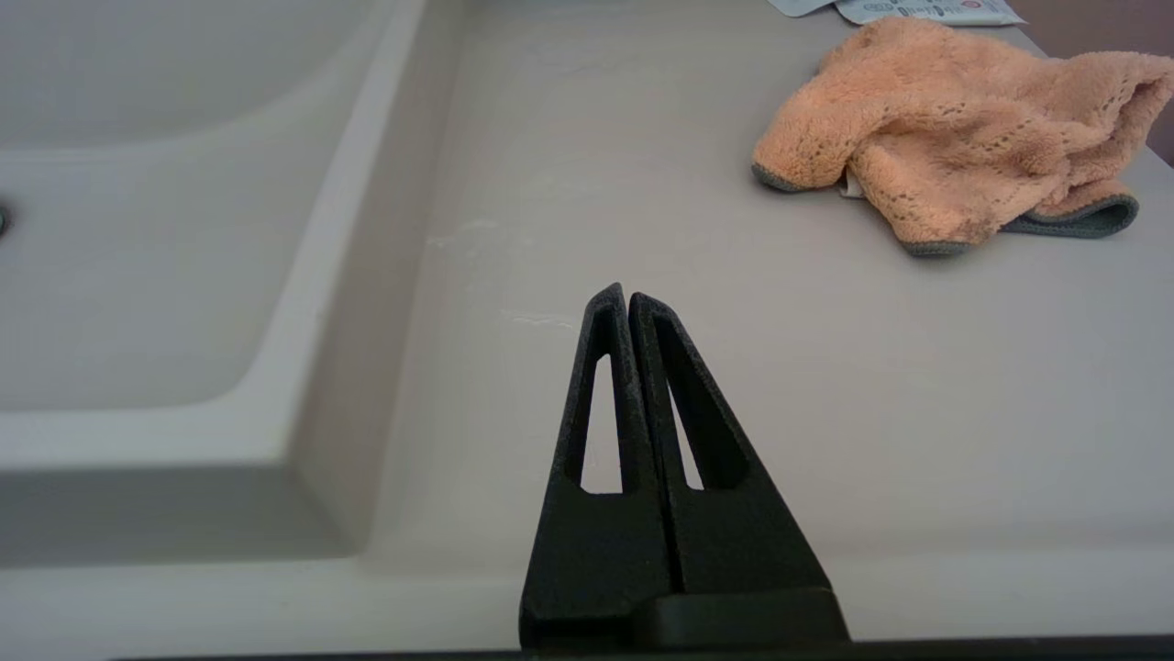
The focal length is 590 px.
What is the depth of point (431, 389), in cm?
21.2
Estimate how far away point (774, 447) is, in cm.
20.0
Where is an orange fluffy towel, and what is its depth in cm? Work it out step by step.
Pixel: (984, 136)
Endpoints: (777, 114), (1121, 169)
Apparent span = √((1121 − 777)² + (169 − 114)²) = 348 px
Real span ≈ 15.1 cm
Distance = focal length × real span / apparent span = 590 × 15.1 / 348 = 25.6 cm
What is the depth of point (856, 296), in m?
0.242
